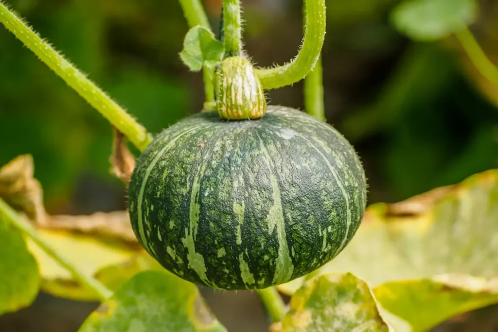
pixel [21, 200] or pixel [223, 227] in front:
Pixel [223, 227].
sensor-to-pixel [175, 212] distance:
53.6cm.
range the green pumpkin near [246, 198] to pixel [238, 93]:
7.3cm.
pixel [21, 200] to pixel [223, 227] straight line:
30.8cm.
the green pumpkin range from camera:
52.6cm.
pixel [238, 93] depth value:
55.0cm.
